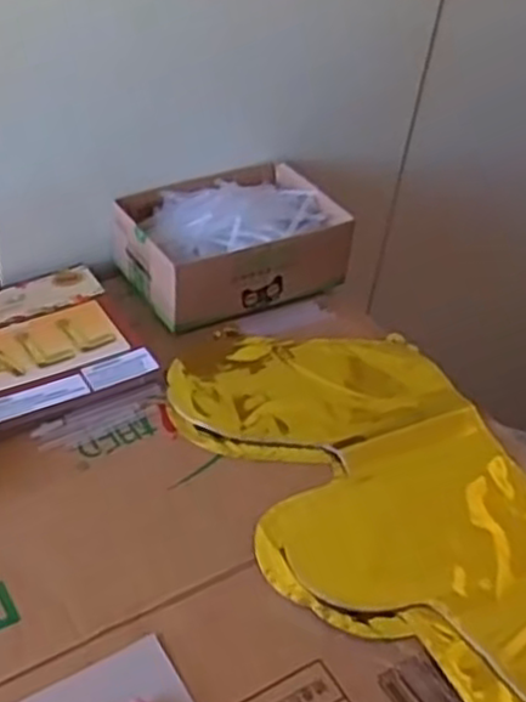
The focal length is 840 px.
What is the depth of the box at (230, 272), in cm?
76.5
